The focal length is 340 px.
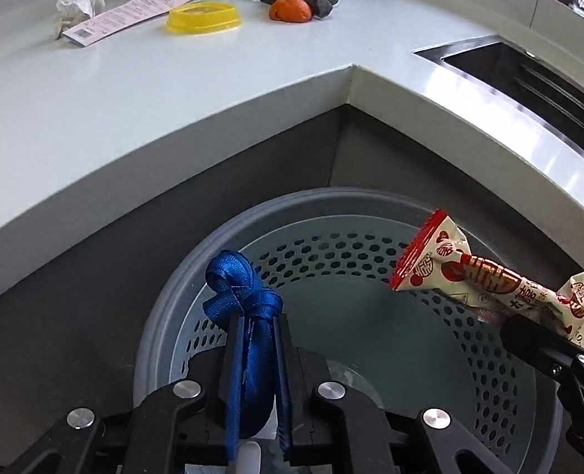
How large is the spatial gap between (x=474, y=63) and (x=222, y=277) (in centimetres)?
46.8

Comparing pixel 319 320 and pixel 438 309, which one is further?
pixel 319 320

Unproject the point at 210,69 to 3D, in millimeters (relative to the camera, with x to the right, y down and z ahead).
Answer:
(-55, -117, 214)

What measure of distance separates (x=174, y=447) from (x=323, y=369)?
0.047 m

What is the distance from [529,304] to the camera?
130 millimetres

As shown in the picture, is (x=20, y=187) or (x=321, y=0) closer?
(x=20, y=187)

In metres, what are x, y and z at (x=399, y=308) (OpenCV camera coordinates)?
(0.104, 0.068, 0.311)

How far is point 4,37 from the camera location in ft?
1.151

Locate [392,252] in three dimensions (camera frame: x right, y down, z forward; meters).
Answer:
(0.085, 0.013, 0.280)

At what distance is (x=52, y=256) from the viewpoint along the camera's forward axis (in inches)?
5.69

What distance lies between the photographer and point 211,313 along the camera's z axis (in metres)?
0.124

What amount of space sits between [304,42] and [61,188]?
9.25 inches

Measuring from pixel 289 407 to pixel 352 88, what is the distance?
0.249 metres

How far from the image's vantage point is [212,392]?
78 millimetres

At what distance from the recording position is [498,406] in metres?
0.207

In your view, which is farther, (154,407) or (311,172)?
(311,172)

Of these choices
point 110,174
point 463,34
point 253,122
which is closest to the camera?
point 110,174

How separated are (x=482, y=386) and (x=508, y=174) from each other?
169 millimetres

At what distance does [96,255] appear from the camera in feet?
0.572

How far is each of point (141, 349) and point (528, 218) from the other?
263 millimetres

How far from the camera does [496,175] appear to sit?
210mm

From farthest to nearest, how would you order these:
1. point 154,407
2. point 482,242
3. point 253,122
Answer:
point 482,242 → point 253,122 → point 154,407

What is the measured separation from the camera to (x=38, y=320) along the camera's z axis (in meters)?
0.159
